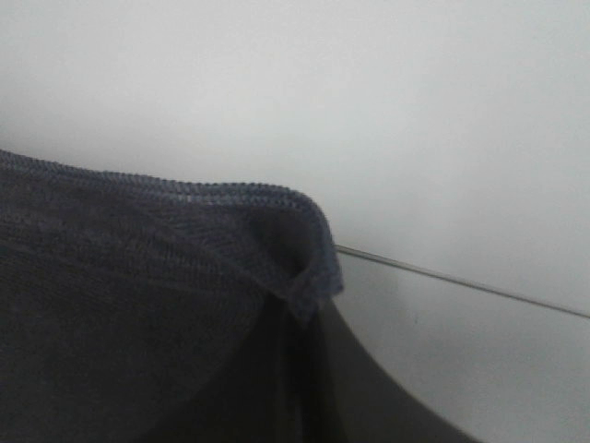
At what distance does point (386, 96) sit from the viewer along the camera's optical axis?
0.758 ft

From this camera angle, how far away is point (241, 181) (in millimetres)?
217

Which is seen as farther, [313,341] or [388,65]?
[388,65]

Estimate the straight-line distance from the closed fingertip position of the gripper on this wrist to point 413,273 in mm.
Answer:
88

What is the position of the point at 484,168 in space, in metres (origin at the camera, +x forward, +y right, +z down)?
(0.212, 0.086, -0.017)

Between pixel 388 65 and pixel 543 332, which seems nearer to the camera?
pixel 543 332

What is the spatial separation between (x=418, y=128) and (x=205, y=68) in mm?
115

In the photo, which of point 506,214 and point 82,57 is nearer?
point 506,214

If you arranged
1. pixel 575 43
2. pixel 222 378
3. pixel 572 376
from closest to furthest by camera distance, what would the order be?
pixel 222 378, pixel 572 376, pixel 575 43

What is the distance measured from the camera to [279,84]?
238 mm

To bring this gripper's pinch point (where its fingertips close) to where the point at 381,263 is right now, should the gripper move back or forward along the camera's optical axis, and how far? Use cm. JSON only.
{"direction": "forward", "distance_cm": 7.6}

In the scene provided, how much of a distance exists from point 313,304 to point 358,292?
0.285 feet

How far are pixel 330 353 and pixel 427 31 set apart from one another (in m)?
0.209

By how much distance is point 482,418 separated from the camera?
169mm

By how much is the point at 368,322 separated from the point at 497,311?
0.051m

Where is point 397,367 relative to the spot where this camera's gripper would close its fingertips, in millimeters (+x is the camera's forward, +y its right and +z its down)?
(58, 39, 31)

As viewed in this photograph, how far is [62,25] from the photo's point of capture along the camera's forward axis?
0.264 m

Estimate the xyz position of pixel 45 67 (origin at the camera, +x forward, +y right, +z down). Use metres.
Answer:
(0.252, -0.135, -0.075)

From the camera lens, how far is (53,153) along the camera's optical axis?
230 millimetres

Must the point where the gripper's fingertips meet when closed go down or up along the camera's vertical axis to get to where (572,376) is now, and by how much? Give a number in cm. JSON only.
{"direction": "down", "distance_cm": 3.2}

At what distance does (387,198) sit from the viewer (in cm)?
20.9

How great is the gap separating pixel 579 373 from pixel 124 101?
23.6cm

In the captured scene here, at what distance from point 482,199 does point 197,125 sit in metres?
0.140

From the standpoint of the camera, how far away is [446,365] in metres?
0.177

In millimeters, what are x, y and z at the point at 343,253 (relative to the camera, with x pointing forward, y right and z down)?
(200, 21, 21)

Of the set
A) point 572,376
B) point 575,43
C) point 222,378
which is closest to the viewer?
point 222,378

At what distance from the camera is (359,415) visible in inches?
2.62
